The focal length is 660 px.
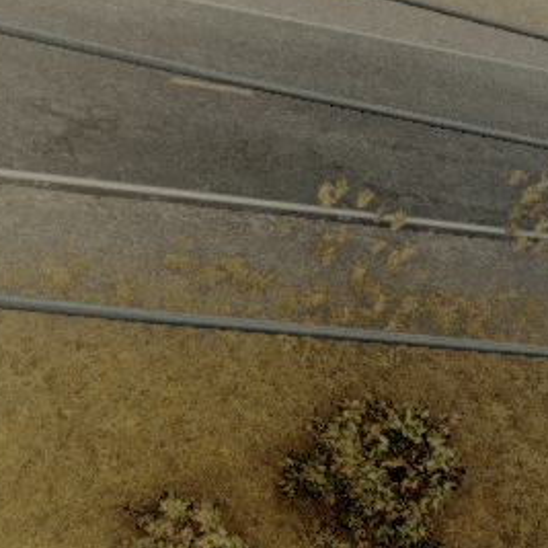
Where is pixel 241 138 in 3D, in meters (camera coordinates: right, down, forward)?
(-0.82, -3.65, 17.49)

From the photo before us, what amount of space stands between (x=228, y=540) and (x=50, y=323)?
239 inches

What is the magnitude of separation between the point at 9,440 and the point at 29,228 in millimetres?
4643

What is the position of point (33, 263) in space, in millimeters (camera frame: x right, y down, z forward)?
(-5152, -265, 14827)

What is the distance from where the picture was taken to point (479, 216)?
18.2m

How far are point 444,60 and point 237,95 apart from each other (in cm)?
768

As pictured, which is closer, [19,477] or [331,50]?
[19,477]

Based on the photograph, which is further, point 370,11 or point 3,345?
point 370,11

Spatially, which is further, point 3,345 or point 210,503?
point 3,345

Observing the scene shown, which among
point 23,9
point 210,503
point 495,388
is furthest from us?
point 23,9

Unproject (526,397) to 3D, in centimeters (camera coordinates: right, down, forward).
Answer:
(633, 305, 1607)

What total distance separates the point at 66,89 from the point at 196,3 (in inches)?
211

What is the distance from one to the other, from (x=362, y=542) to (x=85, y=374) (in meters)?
6.46

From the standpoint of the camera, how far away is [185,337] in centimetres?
1484

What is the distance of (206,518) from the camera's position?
11.3 meters

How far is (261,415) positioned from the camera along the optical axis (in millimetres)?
14469

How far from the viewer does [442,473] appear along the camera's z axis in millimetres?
12701

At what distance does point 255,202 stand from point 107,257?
12.7ft

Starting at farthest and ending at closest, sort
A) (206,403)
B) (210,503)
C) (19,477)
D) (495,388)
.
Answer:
1. (495,388)
2. (206,403)
3. (19,477)
4. (210,503)

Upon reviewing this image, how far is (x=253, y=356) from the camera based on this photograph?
1504cm

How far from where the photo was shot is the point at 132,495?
1305 cm

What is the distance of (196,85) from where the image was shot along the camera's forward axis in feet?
59.1

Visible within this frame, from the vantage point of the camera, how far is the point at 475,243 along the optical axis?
17843 millimetres
